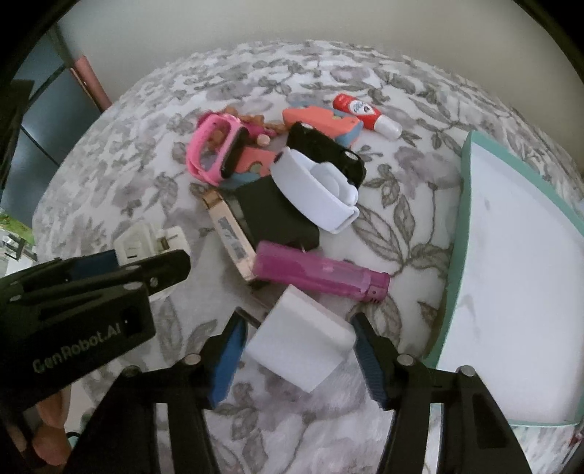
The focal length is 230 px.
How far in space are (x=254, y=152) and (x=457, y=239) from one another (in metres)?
0.167

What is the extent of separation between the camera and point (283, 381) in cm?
12.3

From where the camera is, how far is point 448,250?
139 millimetres

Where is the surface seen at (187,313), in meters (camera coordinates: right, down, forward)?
(-0.078, 0.041, 0.145)

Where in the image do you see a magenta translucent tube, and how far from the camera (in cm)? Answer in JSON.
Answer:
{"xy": [321, 275], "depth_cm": 12.1}

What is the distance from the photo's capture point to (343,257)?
0.483 ft

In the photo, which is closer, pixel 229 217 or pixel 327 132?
pixel 229 217

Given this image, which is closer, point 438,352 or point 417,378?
point 417,378

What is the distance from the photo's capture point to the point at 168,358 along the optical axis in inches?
5.29

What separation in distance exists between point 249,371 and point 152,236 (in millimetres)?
105

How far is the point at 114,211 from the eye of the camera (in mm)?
197

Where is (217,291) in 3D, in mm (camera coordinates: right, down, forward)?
(-55, 24, 149)

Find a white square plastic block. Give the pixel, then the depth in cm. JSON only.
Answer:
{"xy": [301, 337], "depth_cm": 9.7}

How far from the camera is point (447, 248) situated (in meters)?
0.140

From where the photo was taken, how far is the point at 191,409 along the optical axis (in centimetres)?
4.9

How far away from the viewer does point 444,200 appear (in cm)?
15.3

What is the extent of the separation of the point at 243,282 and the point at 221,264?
0.88 inches

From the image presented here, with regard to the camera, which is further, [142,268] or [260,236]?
[260,236]

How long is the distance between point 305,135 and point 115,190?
0.813ft
